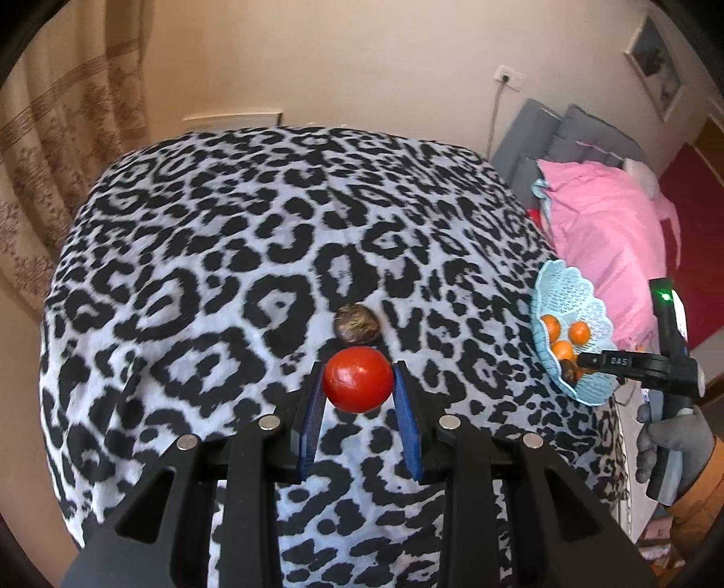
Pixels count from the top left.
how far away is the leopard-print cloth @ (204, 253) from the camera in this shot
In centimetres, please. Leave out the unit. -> 24.7
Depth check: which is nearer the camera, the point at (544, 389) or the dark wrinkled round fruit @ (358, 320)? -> dark wrinkled round fruit @ (358, 320)
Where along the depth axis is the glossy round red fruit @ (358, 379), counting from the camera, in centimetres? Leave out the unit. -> 10.5
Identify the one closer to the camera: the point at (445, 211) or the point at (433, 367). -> point at (433, 367)
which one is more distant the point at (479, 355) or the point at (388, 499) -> point at (479, 355)
